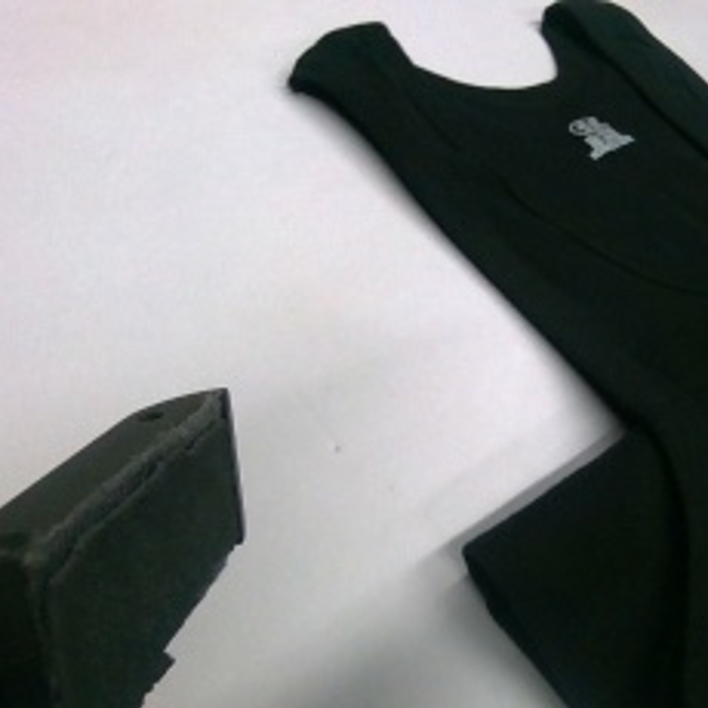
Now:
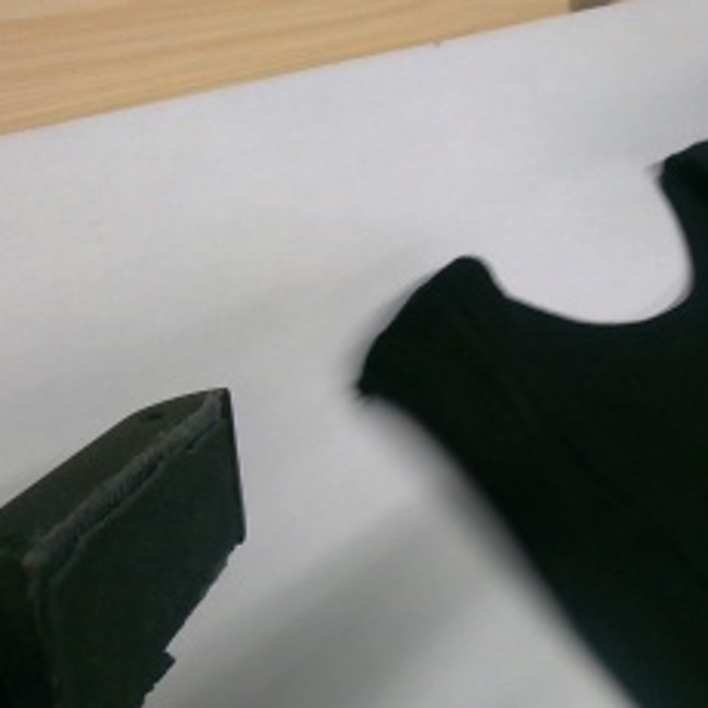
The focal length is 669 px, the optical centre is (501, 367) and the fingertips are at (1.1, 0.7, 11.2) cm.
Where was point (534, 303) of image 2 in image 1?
[431, 69]
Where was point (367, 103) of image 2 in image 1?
out of view
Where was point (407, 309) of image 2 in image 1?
[325, 43]
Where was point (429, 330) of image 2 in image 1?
[345, 68]
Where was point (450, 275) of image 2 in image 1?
[362, 34]
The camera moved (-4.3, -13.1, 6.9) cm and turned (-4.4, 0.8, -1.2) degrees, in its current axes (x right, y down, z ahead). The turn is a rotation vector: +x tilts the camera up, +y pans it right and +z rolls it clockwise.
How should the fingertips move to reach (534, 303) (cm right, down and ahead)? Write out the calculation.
In image 1: (431, 69)
Lens distortion: small
With the camera's turn undone = (431, 69) rotated by (4.4, -0.8, 1.2) degrees = (426, 3)
Parallax in y = 3 - 303 = -300 px
Pixels from centre = 3 - 367 = -364 px
Depth = (focal length * move down - pixels from centre * move ahead) / parallax = (669 * (-13.1) - (-364) * 6.9) / (-300) = (-8763.9 - (-2511.6)) / (-300) = -6252.3 / (-300) = 20.8 cm
Right of the camera = (x - centre x) * depth / focal length = (534 - 501) * 20.8 / 669 = 1.0 cm
Down from the camera = (y - centre y) * depth / focal length = (303 - 367) * 20.8 / 669 = -2.0 cm
Offset = (right, down, depth) - fingertips = (1.0, -2.0, 20.8) - (1.1, 0.7, 11.2) = (-0.1, -2.7, 9.6) cm
Between the fingers? no
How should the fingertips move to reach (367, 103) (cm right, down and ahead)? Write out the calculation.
In image 1: out of view, so can't triangulate
Depth ≈ 23.4 cm
Right of the camera = (x - centre x) * depth / focal length = (367 - 501) * 23.4 / 669 = -4.7 cm
Down from the camera = (y - centre y) * depth / focal length = (103 - 367) * 23.4 / 669 = -9.2 cm
Offset = (right, down, depth) - fingertips = (-4.7, -9.2, 23.4) - (1.1, 0.7, 11.2) = (-5.8, -9.9, 12.2) cm
Between the fingers? no
